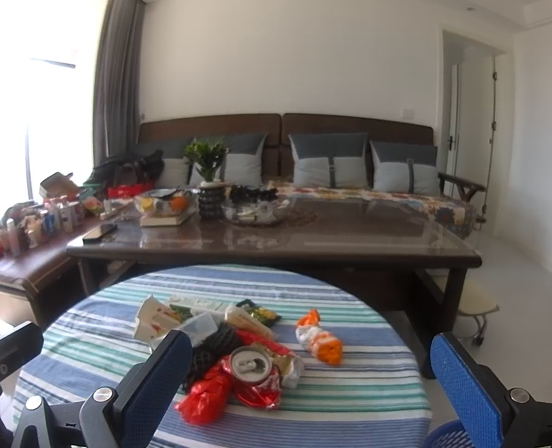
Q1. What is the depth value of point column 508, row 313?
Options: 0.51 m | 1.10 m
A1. 1.10 m

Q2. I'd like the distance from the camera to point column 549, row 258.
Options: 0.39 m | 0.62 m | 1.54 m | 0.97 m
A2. 1.54 m

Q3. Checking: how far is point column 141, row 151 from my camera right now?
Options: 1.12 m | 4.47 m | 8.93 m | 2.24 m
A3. 2.24 m

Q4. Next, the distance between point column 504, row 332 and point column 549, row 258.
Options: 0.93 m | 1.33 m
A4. 1.33 m

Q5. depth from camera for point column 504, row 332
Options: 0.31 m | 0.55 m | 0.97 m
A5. 0.97 m

